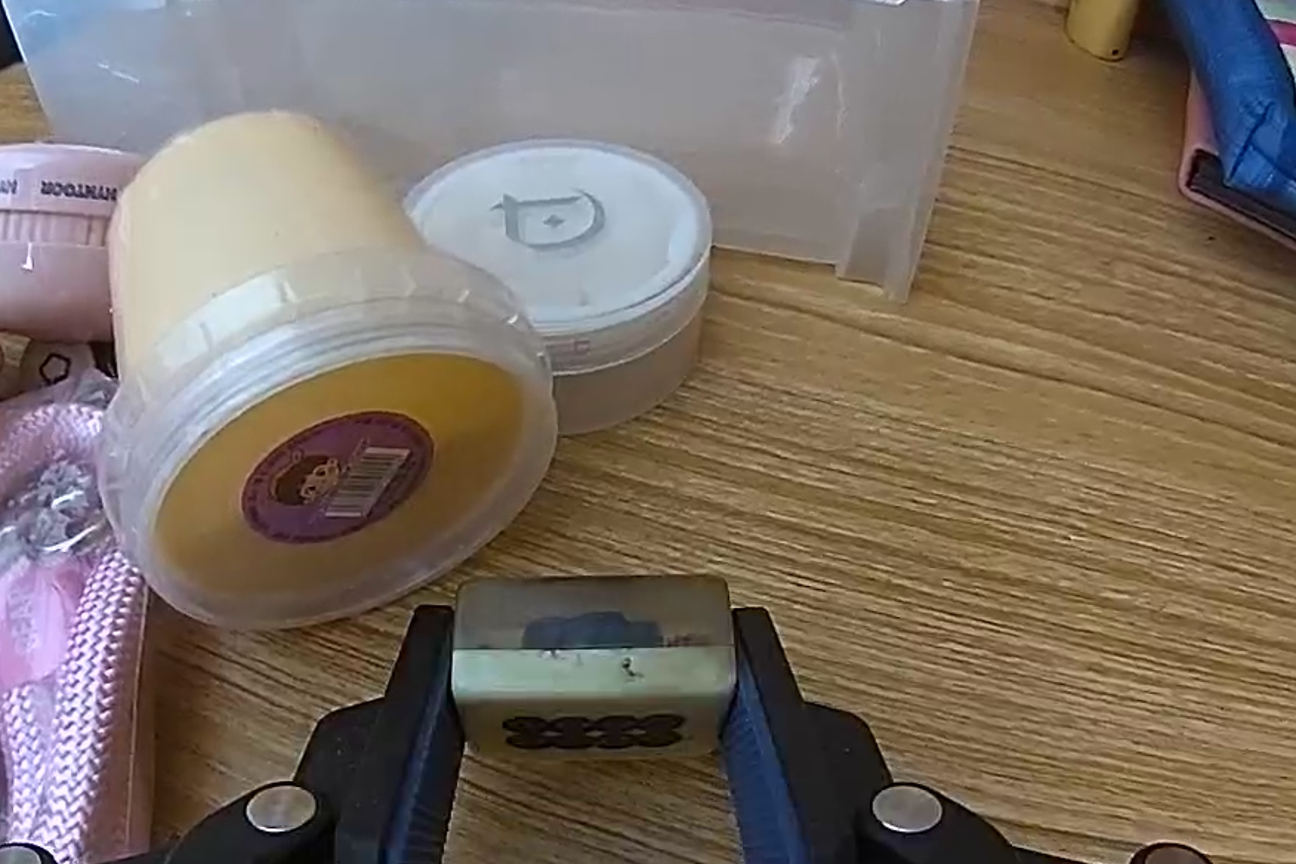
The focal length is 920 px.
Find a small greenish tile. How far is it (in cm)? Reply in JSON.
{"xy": [592, 666], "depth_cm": 10.6}
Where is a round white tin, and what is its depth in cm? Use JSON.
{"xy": [570, 259], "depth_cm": 17.3}
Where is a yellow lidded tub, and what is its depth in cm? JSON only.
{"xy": [318, 392], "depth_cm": 10.6}
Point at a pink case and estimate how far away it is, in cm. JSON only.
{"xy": [30, 237], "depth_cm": 15.5}
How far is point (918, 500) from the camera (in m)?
0.168
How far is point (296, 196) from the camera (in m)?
0.125
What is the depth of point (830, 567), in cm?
15.8
